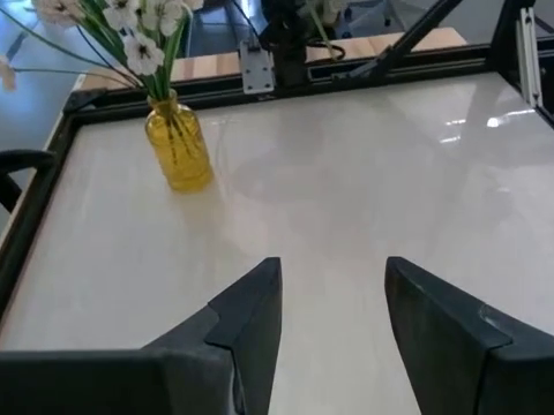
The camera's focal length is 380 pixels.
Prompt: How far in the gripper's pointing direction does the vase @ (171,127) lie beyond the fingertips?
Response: 344 millimeters

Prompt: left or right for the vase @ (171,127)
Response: left

